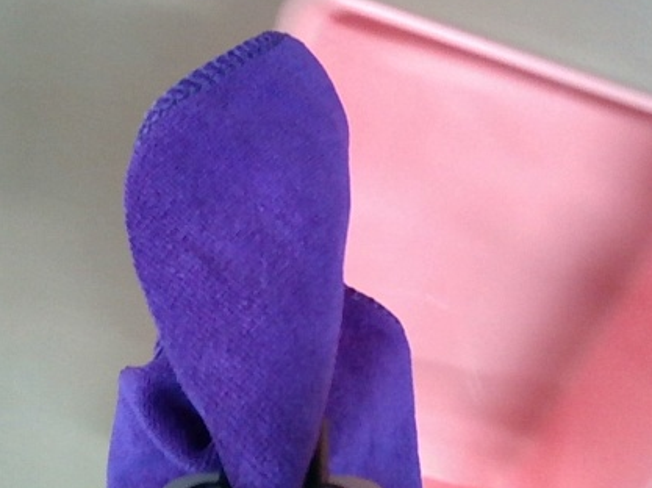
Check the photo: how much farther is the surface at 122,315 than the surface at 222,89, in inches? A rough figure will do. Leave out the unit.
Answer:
11
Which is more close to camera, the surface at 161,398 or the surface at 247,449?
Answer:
surface at 247,449
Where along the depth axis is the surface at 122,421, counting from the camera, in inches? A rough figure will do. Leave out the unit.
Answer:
6
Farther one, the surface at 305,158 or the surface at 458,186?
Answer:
surface at 458,186
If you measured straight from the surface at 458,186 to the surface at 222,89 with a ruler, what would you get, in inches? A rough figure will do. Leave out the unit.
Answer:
9
